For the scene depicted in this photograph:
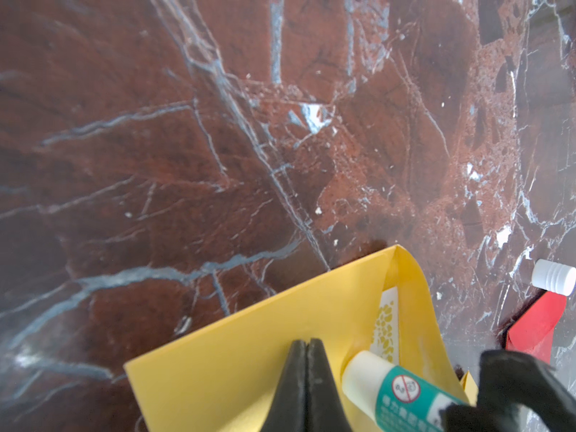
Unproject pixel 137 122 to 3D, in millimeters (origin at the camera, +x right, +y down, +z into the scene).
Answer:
(-39, -23, 67)

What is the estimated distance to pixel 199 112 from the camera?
0.073 metres

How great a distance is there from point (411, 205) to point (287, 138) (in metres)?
0.073

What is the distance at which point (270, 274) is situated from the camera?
0.293ft

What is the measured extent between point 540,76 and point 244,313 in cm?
24.3

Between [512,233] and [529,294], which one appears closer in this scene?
[512,233]

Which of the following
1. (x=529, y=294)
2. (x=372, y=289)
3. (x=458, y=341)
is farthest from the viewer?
(x=529, y=294)

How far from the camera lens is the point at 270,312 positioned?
0.293 feet

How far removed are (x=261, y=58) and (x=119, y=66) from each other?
38mm

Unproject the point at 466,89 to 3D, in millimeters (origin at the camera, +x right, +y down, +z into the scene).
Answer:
(97, -65, 124)

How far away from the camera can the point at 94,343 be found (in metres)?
0.070

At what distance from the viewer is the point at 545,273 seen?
0.190 m

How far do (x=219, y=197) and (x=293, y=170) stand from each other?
0.027 metres

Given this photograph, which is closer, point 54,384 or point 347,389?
point 54,384

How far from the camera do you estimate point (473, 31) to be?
0.395 feet

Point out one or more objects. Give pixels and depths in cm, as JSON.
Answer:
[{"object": "glue stick", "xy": [392, 389], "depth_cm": 8.6}, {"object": "flat yellow paper envelope", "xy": [261, 337], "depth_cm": 8.8}]

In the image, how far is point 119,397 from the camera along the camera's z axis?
74 millimetres

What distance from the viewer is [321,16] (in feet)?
0.276
